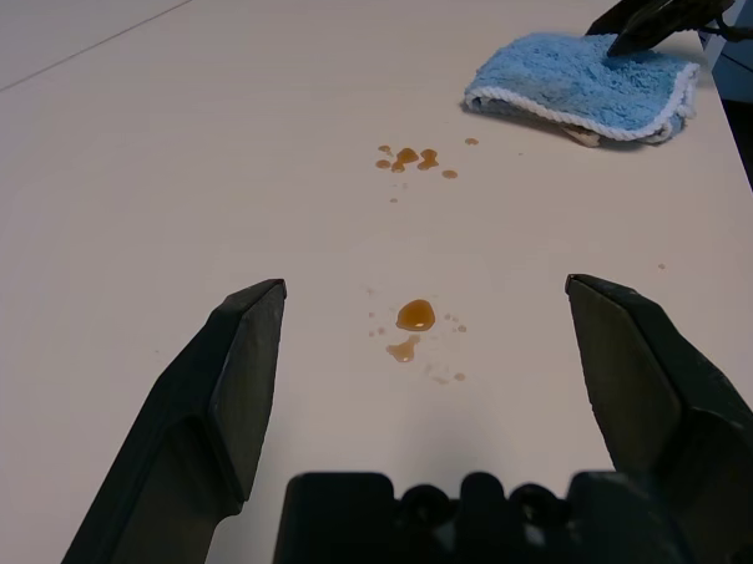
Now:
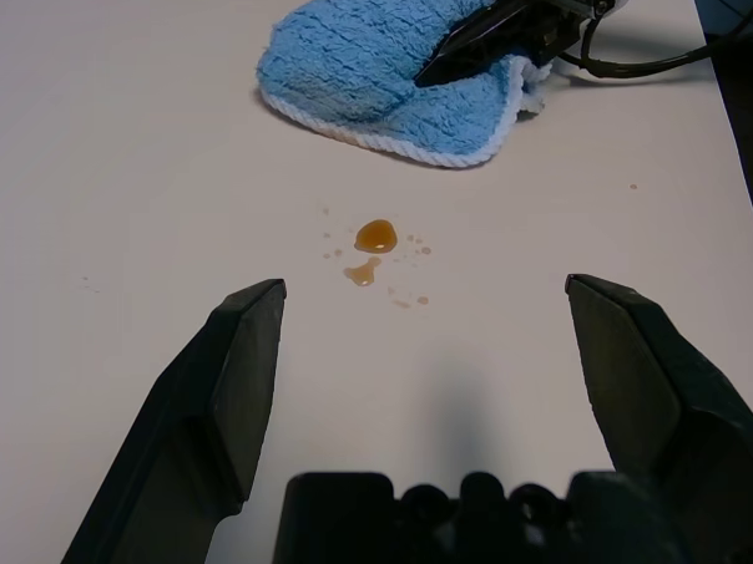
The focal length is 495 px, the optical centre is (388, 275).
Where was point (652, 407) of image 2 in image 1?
on the gripper
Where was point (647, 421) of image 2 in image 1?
on the gripper
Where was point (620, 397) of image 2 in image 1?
on the gripper
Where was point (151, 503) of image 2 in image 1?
on the gripper
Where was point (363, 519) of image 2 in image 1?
on the gripper
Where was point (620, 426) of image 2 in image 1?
on the gripper
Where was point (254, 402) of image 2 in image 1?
on the gripper
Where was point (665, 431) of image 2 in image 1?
on the gripper
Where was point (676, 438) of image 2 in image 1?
on the gripper
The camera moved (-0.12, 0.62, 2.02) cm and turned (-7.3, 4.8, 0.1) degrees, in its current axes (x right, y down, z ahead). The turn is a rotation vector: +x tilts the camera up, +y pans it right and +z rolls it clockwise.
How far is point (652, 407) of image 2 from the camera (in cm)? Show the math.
In image 1: it moves with the camera, so can't triangulate
Depth ≈ 8.3 cm
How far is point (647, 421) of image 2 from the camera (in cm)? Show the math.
In image 1: it moves with the camera, so can't triangulate
Depth ≈ 8.5 cm
